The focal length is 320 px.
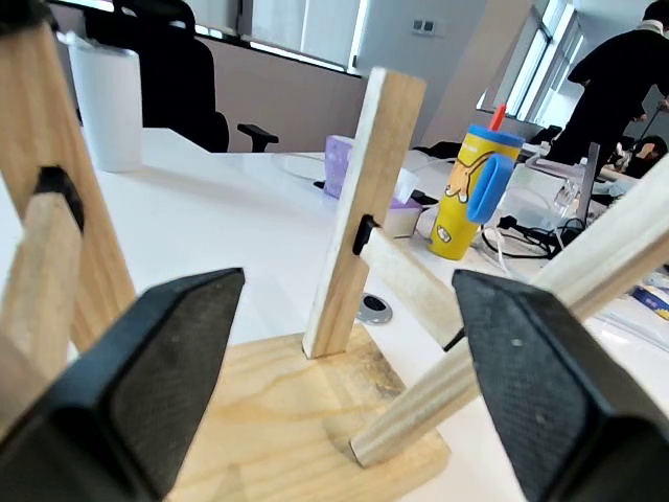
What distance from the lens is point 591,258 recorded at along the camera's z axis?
3.61 inches

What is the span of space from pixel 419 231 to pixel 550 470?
1.936ft

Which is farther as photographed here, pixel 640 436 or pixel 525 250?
pixel 525 250

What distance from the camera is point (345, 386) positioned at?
0.806ft

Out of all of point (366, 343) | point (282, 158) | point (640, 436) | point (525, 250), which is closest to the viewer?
point (640, 436)

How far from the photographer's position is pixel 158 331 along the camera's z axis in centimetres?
6.2

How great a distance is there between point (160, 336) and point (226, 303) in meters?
0.028

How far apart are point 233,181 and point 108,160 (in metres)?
0.206

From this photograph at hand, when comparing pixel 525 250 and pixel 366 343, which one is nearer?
pixel 366 343

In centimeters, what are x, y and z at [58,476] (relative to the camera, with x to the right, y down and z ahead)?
(-4.3, 3.2, 4.7)

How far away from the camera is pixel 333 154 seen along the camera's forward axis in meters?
0.647

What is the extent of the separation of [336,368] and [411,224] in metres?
0.385

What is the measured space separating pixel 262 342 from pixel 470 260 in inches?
17.09

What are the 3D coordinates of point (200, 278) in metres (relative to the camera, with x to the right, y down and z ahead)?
(-0.035, 0.003, 0.080)

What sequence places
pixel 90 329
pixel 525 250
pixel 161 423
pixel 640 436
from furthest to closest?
pixel 525 250 > pixel 90 329 > pixel 161 423 > pixel 640 436

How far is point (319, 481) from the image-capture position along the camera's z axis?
185mm

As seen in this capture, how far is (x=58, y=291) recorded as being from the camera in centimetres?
10.4

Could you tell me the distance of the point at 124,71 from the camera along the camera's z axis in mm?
457

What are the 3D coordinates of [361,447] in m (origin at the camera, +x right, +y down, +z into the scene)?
(0.013, 0.110, 0.194)

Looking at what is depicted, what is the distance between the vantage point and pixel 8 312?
87 millimetres

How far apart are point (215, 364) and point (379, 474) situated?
0.161 m

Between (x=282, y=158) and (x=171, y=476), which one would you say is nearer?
(x=171, y=476)

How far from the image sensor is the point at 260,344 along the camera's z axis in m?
0.262
